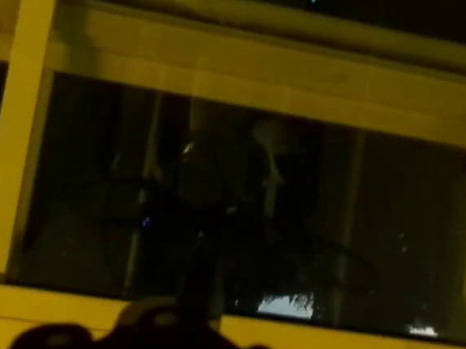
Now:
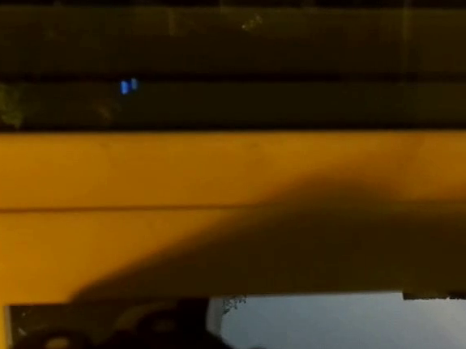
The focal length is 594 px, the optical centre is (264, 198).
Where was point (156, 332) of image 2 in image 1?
on the gripper
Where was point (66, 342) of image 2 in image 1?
on the gripper
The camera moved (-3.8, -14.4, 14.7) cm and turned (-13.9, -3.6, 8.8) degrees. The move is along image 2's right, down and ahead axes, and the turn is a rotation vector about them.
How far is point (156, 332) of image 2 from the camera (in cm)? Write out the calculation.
Match in image 1: it moves with the camera, so can't triangulate
Depth ≈ 11.3 cm
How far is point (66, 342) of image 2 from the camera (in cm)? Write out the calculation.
Match in image 1: it moves with the camera, so can't triangulate
Depth ≈ 10.7 cm
